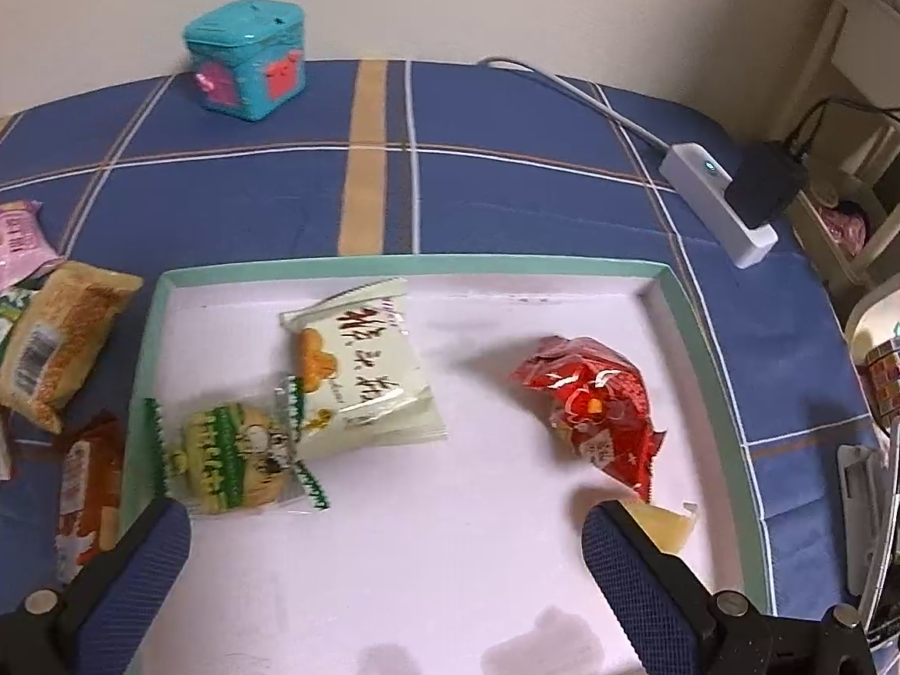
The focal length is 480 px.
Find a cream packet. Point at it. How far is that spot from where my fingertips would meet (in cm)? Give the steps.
Where the fingertips would meet: at (386, 492), depth ≈ 12.9 cm
Cream packet: at (366, 374), depth ≈ 21.7 cm
Ahead = object depth - fingertip depth = 21.7 - 12.9 = 8.8 cm
Right of the fingertips ≈ -0.8 cm
Down from the fingertips ≈ -3.1 cm
Straight-line distance = √(ahead² + right² + down²) = √(8.8² + (-0.8)² + (-3.1)²) = 9.4 cm
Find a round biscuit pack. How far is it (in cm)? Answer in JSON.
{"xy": [227, 459], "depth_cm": 19.3}
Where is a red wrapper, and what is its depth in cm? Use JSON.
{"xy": [593, 405], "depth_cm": 19.5}
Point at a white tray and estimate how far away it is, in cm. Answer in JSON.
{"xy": [667, 281], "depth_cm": 24.9}
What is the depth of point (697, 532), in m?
0.202
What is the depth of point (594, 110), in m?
0.380
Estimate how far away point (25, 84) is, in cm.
35.6
